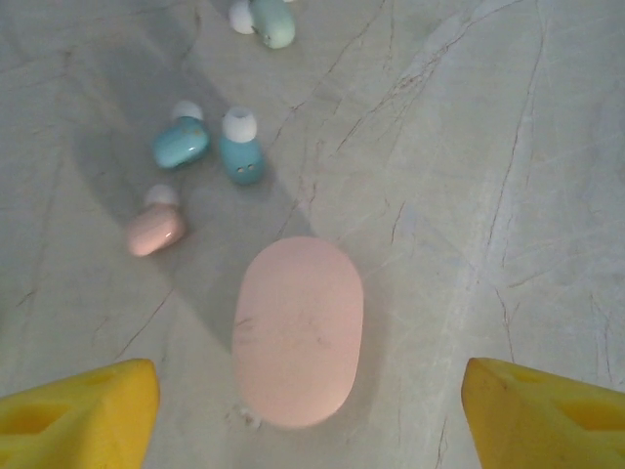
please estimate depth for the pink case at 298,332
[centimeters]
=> 11.8 centimeters.
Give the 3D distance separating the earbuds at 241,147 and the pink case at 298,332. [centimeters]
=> 6.7 centimeters.
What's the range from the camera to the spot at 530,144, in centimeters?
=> 15.9 centimeters.
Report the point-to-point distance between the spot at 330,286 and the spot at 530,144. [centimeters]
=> 10.9 centimeters.
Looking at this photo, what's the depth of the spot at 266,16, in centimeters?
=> 15.1 centimeters.
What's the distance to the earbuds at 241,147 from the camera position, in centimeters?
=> 13.6 centimeters.
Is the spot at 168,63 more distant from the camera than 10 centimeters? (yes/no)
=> Yes.
